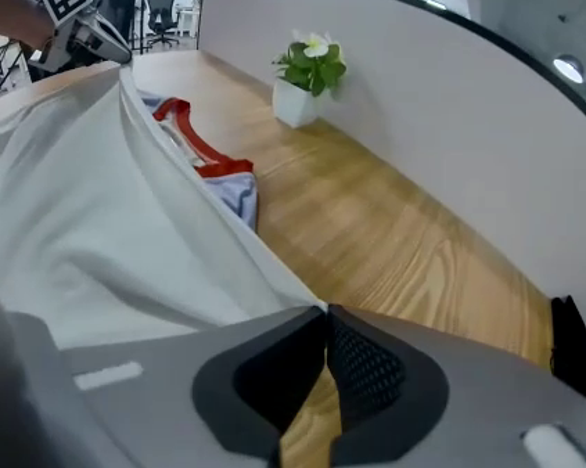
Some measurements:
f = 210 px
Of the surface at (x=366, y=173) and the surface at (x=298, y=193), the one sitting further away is the surface at (x=366, y=173).
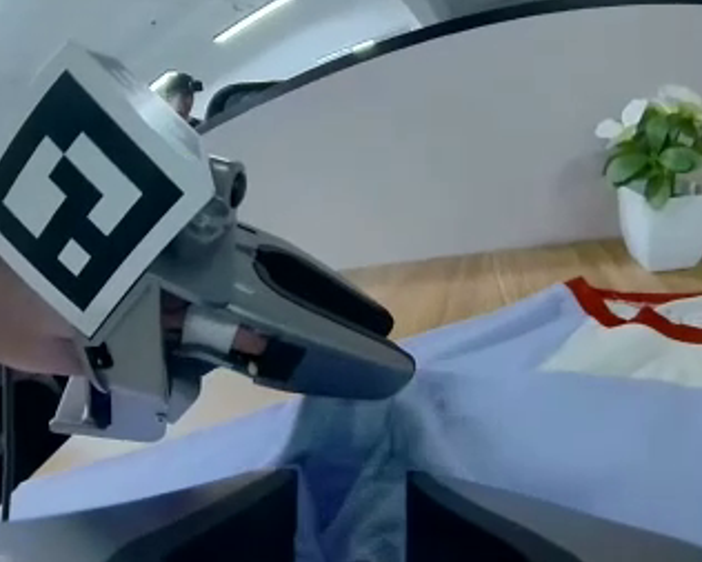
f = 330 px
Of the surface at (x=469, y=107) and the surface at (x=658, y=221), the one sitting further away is the surface at (x=469, y=107).
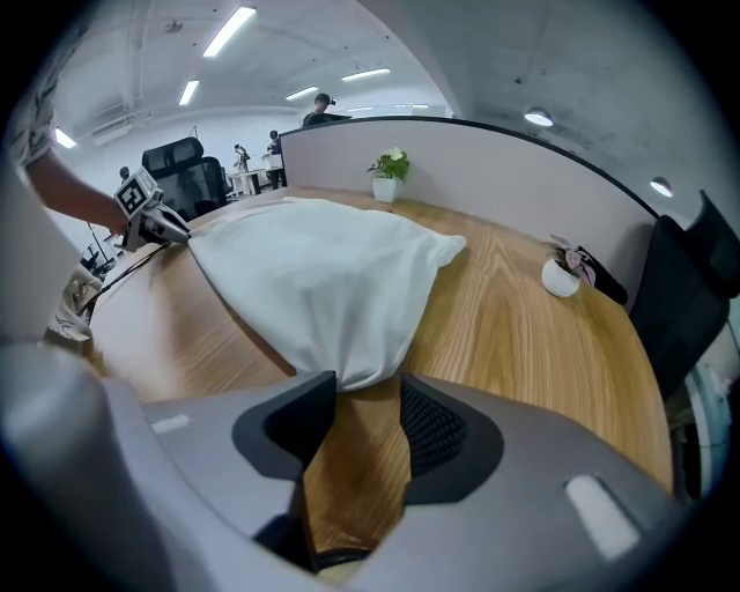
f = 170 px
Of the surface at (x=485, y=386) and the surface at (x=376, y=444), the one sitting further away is the surface at (x=485, y=386).
